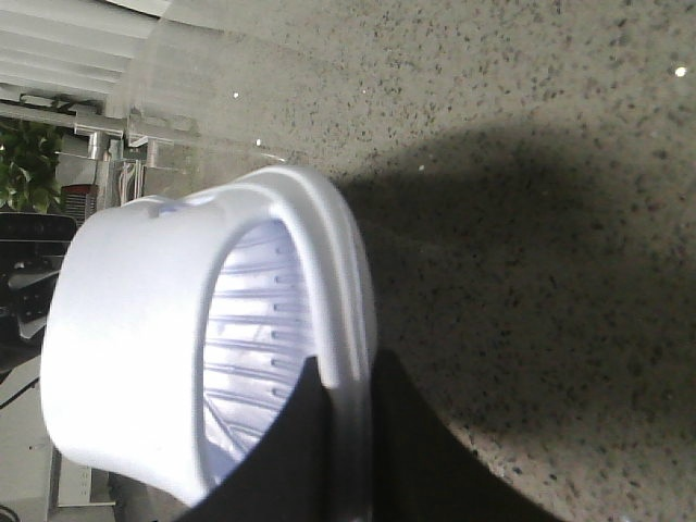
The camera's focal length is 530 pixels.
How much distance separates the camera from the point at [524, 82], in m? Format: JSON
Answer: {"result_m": 0.178}
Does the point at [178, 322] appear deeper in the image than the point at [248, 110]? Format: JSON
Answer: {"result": false}
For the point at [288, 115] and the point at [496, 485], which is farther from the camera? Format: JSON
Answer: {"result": "point at [288, 115]"}
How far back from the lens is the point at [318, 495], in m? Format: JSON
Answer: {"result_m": 0.067}
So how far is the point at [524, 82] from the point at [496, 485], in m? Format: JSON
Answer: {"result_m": 0.145}
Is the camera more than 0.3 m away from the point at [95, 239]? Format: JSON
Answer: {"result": false}
